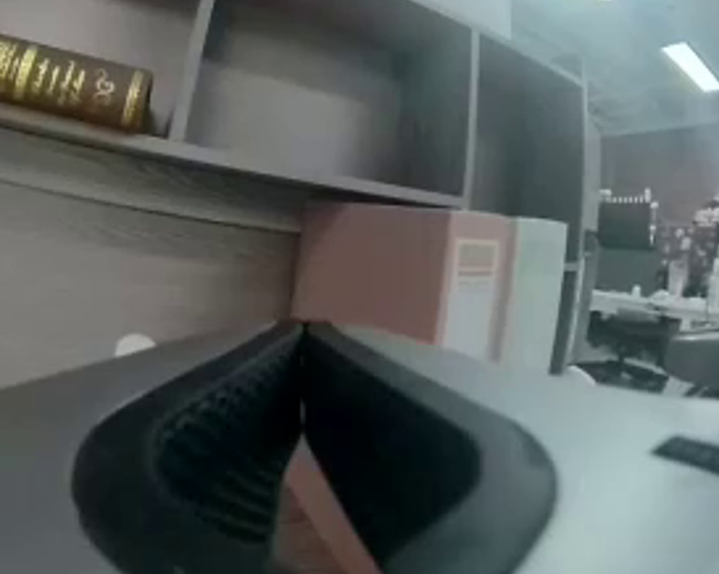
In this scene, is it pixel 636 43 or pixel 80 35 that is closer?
pixel 80 35

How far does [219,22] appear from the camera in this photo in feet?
1.181

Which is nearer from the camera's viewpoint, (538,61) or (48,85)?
(48,85)

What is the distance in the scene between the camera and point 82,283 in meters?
0.363

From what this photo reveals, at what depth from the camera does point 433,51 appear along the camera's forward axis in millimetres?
450

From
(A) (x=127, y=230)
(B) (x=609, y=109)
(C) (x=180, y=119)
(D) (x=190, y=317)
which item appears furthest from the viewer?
(B) (x=609, y=109)

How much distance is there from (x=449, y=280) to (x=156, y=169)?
29.9 cm

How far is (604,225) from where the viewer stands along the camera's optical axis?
2500 millimetres

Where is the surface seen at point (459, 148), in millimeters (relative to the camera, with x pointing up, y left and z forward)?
(148, -116, 427)

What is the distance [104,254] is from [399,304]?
29.7cm

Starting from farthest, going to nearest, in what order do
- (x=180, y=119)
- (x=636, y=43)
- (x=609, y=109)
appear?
(x=609, y=109)
(x=636, y=43)
(x=180, y=119)

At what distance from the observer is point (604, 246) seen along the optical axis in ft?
8.330

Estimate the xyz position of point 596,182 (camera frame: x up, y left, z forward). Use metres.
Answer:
(0.267, -0.728, 1.129)

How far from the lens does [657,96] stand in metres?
3.385

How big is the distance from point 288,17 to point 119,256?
0.346m

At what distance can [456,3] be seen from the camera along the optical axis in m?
0.542

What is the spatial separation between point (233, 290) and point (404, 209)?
0.795 feet

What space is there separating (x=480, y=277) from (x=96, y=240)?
35.9cm

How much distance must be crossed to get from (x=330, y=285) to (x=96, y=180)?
0.850 feet

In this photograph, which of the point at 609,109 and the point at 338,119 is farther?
the point at 609,109

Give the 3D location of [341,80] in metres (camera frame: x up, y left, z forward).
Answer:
(0.259, 0.018, 0.458)

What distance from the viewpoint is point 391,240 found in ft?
1.037

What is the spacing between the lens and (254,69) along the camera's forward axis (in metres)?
0.398
